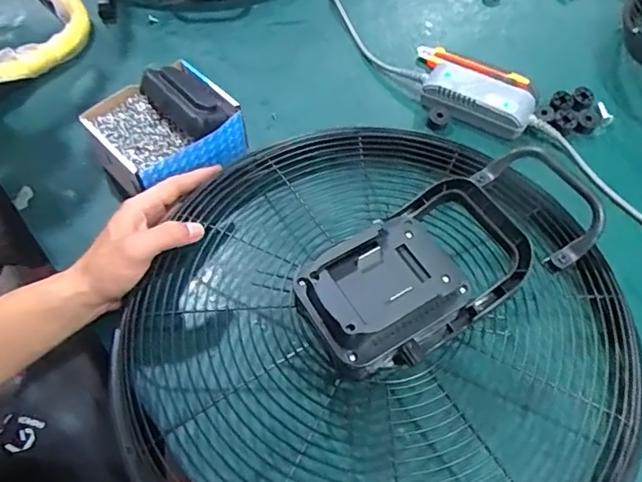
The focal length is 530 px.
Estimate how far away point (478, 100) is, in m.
0.61
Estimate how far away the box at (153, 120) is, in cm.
56.5
